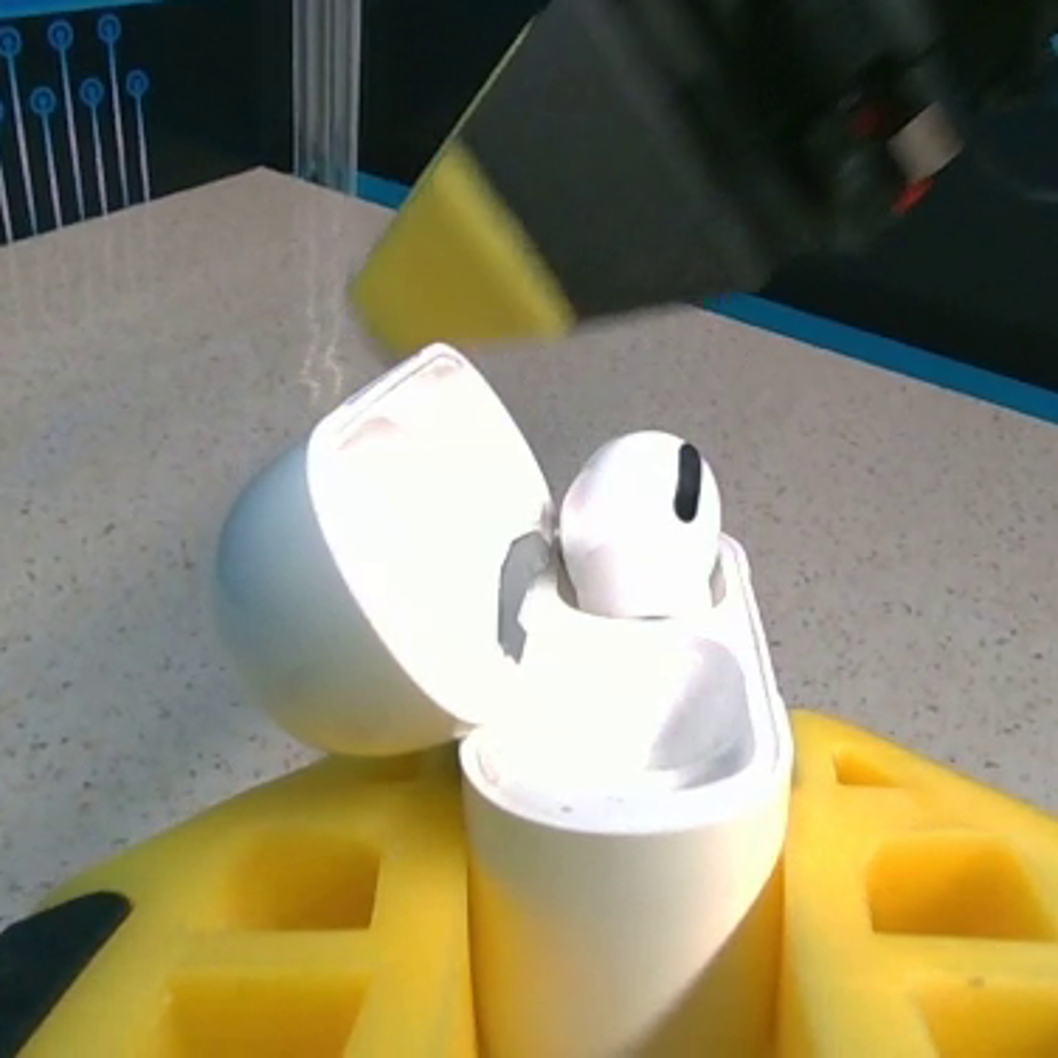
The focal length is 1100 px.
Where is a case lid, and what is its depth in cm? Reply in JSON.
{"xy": [367, 566], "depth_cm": 6.1}
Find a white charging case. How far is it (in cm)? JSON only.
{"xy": [620, 820], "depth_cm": 6.1}
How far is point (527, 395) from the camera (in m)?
0.609
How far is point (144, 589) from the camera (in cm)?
43.5
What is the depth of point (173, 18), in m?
0.760
